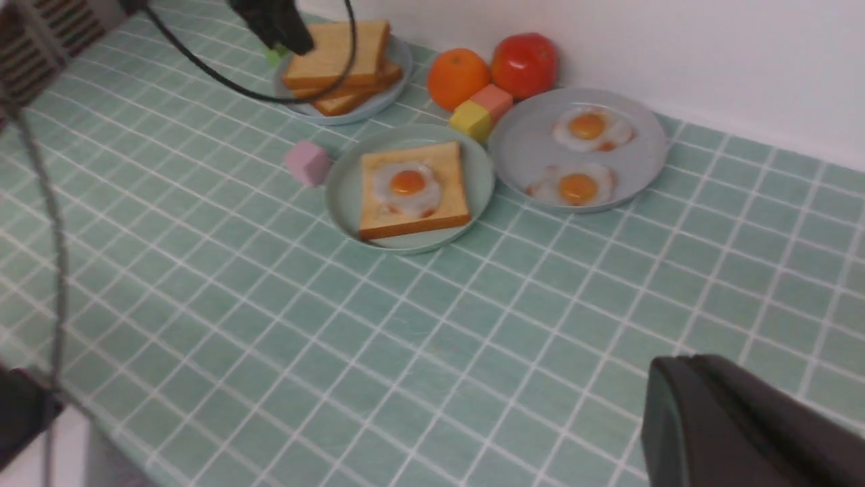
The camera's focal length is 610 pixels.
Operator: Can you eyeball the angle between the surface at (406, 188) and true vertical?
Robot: 80°
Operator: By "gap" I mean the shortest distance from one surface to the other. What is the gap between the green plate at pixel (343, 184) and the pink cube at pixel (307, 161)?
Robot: 13 mm
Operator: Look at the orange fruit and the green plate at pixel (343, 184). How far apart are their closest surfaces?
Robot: 31 mm
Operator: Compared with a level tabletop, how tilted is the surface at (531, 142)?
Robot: 3°
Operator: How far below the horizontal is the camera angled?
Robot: 50°
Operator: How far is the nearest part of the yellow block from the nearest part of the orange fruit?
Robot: 13 mm
